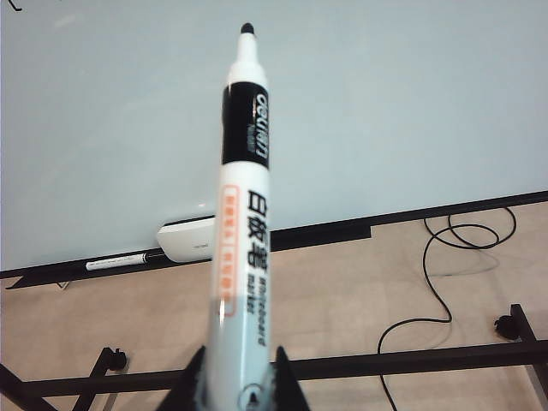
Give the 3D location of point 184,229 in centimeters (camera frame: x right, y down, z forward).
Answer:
(-13.1, 3.6, 54.0)

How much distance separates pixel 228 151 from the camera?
4.10 inches

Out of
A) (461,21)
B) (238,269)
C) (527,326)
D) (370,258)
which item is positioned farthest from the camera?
(370,258)

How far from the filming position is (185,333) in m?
1.377

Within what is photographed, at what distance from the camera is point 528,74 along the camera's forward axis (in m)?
0.395

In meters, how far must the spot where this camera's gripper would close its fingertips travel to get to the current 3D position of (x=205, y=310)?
1.413

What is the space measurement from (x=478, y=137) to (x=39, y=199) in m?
0.591

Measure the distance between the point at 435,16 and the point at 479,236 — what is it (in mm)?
1134

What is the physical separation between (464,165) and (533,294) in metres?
0.865

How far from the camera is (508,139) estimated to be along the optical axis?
44.0 cm

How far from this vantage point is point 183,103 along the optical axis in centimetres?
45.3

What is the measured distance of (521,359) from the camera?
26.96 inches

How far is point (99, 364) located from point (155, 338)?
202mm

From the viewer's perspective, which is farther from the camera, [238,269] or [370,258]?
[370,258]

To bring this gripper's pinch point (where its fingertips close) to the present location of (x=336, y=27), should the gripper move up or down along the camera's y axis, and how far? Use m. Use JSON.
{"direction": "up", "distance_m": 0.212}

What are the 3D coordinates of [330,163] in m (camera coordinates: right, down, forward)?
(0.064, -0.051, 0.481)

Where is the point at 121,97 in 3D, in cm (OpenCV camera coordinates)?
(-18.4, -12.5, 45.7)

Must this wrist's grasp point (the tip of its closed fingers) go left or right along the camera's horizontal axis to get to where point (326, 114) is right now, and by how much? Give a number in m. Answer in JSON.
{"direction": "right", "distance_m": 0.063}

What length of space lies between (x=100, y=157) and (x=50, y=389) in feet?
2.389

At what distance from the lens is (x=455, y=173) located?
0.473 meters

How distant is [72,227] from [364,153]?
1.470 feet

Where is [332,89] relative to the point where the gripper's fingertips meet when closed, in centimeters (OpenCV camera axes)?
(6.7, -16.2, 32.9)

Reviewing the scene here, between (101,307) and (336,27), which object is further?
(101,307)

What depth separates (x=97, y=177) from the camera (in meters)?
0.534

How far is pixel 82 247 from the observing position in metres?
0.621

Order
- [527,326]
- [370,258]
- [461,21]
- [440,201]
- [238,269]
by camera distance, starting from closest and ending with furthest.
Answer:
[238,269] < [461,21] < [440,201] < [527,326] < [370,258]

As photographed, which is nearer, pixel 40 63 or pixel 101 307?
pixel 40 63
